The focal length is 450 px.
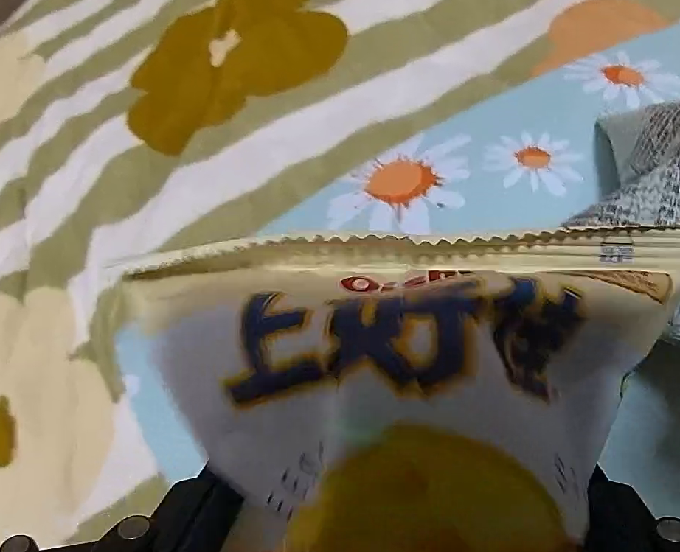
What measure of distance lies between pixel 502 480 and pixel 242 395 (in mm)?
46

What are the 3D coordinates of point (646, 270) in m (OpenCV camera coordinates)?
(0.057, -0.002, 0.072)

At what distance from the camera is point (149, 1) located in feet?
1.789

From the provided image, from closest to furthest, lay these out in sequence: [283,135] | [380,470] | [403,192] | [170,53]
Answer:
[380,470]
[403,192]
[283,135]
[170,53]

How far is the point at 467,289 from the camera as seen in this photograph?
6.7cm

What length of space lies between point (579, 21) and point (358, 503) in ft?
1.777

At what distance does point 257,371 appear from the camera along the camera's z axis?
0.075 m

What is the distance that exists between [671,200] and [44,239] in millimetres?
491

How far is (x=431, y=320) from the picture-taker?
0.215ft

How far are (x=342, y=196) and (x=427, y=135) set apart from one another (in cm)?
4.6

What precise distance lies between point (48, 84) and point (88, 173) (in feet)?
0.835

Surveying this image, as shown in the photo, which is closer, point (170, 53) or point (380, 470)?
point (380, 470)

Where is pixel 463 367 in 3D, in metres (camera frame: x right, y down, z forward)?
(0.018, 0.013, 0.064)

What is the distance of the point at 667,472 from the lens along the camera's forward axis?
107 millimetres

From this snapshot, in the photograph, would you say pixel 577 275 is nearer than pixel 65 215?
Yes

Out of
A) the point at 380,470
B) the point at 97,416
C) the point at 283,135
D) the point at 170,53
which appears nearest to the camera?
the point at 380,470

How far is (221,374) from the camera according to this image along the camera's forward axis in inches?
3.01

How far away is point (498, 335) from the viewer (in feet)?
0.213

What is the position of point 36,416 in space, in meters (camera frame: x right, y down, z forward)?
(-0.265, 0.109, 0.312)

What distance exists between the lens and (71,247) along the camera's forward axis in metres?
0.377

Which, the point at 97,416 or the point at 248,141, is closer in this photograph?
the point at 97,416

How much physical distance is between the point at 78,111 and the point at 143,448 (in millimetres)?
406

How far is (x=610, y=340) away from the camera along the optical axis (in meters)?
0.066
